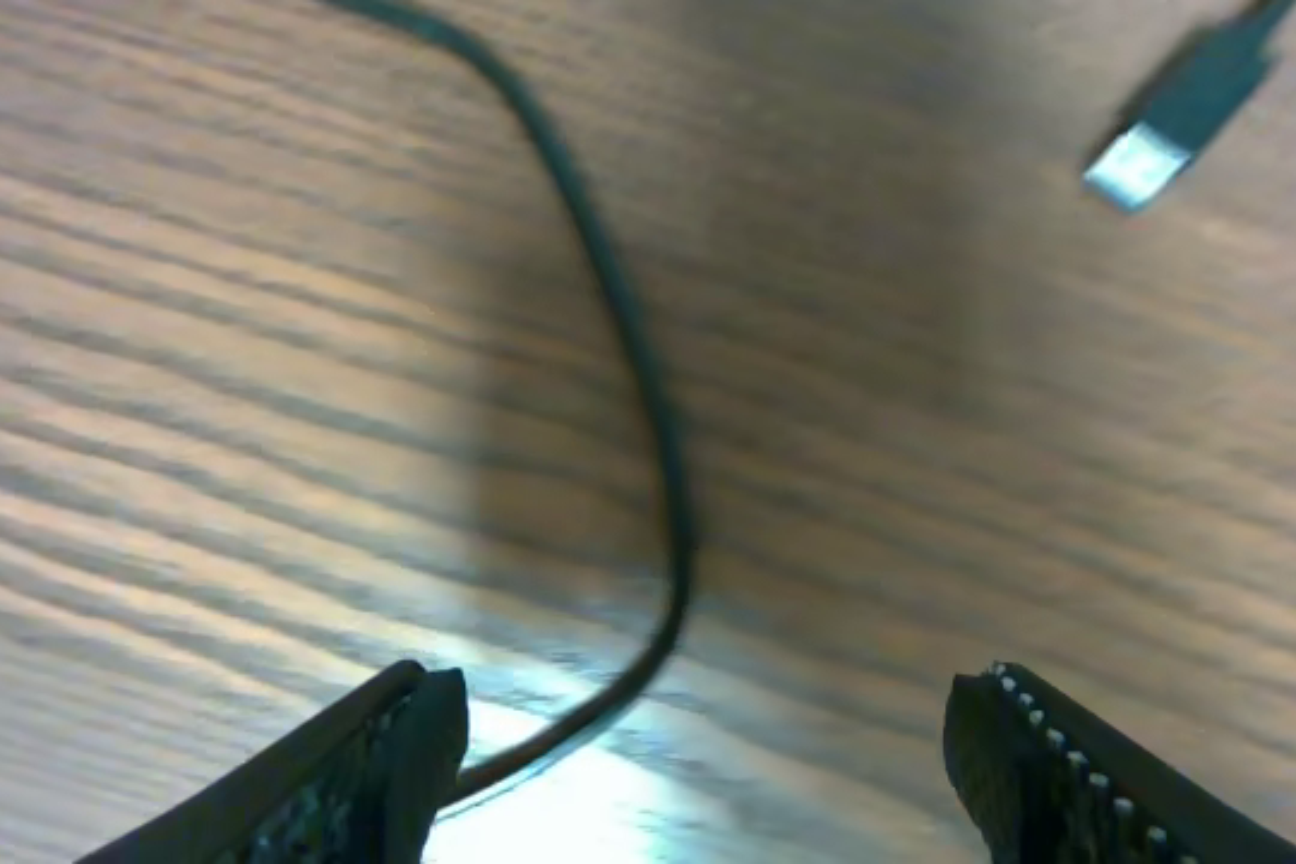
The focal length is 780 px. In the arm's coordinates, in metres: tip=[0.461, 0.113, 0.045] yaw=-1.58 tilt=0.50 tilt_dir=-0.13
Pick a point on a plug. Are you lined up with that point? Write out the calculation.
Plug: pixel (1162, 133)
Where the gripper would land: (686, 619)
Offset right in the picture ≈ 0.094 m
Offset up in the picture ≈ 0.097 m
Picture right, in the arm's axes = (cos(yaw), sin(yaw)) = (cos(-1.58), sin(-1.58)) = (-0.009, -1.000)
Picture up, in the arm's axes = (-sin(yaw), cos(yaw)) = (1.000, -0.009)
Move = offset right × picture right + offset up × picture up = 0.094 × (-0.009, -1.000) + 0.097 × (1.000, -0.009) = (0.096, -0.095) m
Target = tip + move = (0.461, 0.113) + (0.096, -0.095) = (0.557, 0.018) m
Length of the move = √(0.096² + (-0.095)²) = 0.135 m
Lined up (within 0.02 m)? 0.135 ≥ 0.02, so no
